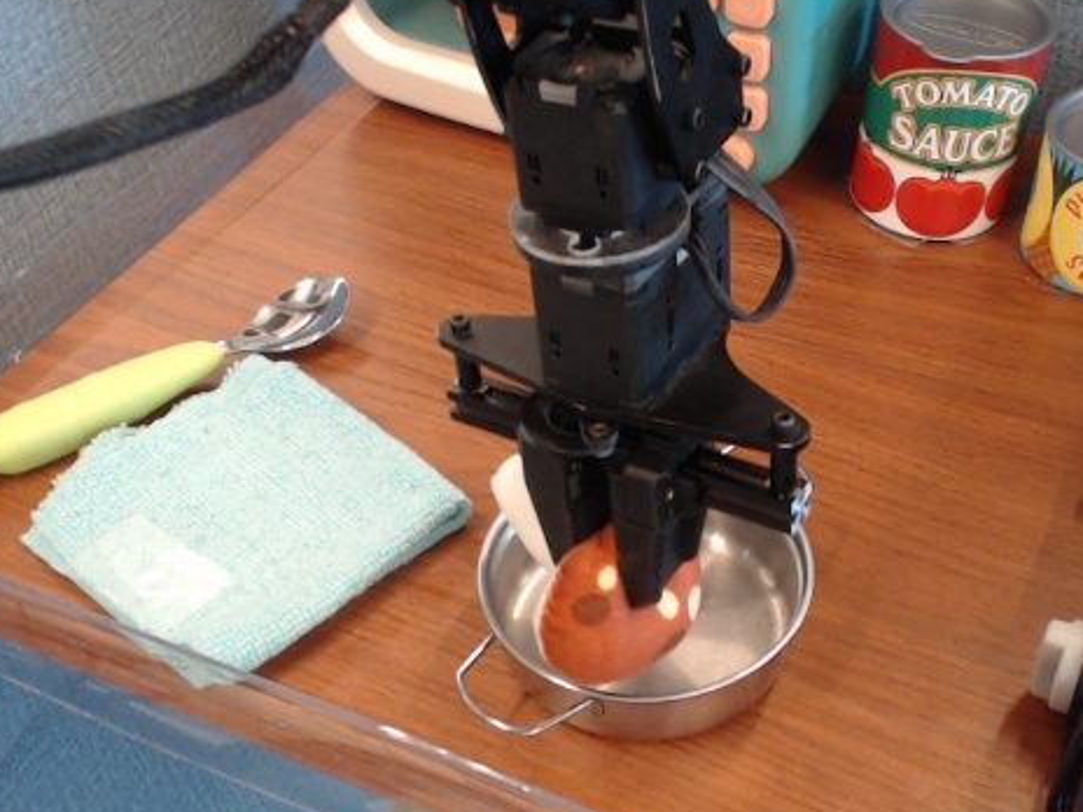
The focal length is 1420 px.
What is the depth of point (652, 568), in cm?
35.7
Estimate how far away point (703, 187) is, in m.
0.324
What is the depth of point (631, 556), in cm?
35.9
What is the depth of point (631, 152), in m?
0.290
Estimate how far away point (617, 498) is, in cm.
34.7
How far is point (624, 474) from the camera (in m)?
0.341
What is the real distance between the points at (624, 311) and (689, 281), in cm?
2.7
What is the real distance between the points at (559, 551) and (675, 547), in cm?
3.1
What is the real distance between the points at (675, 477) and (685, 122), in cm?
8.8
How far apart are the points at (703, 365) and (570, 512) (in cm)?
5.3
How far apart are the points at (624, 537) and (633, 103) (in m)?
0.114
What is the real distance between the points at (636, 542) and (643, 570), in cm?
1.0
